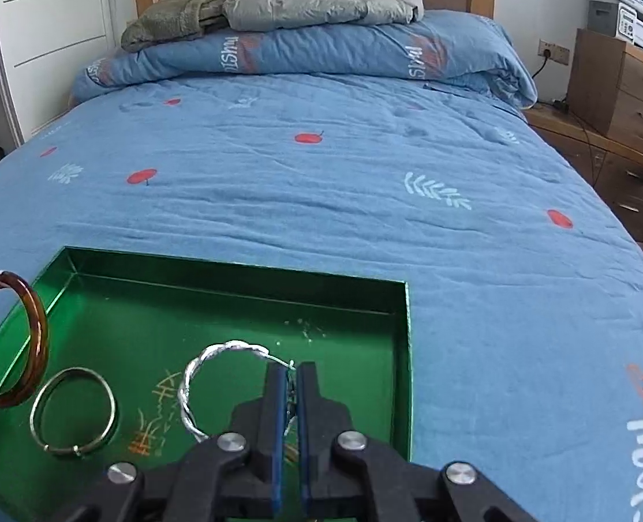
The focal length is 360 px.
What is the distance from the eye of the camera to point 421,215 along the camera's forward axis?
1.226ft

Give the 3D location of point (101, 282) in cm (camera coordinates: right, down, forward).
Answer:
(-19.4, 1.7, 27.1)

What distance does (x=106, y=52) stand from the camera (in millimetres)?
979

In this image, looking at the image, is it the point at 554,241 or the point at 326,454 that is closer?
the point at 326,454

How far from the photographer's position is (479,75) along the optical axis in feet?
2.923

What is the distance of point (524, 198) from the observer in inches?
16.71

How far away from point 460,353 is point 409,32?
990mm

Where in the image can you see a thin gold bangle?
(73, 418)

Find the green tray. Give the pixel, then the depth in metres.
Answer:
[389, 294], 0.245 metres

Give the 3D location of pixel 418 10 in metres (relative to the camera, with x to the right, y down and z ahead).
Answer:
(0.317, -0.778, 0.872)

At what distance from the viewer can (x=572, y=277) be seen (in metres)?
0.302

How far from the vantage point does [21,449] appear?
0.147 metres

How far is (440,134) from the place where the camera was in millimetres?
581

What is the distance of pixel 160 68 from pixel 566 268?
1.175 metres

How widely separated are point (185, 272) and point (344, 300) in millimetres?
123

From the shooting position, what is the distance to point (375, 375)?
0.219 metres

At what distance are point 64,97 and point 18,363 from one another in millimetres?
1507

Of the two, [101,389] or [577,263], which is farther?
[577,263]

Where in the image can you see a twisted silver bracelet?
(204, 357)

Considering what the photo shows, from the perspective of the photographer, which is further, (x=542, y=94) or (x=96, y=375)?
(x=542, y=94)
